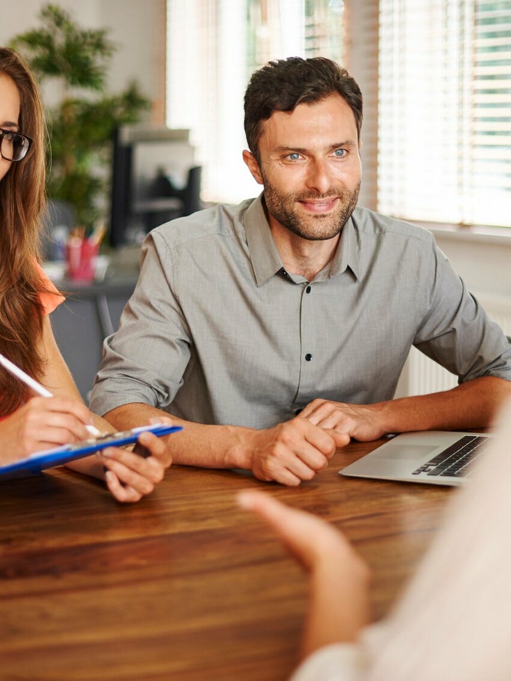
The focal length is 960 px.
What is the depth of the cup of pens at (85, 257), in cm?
376.8
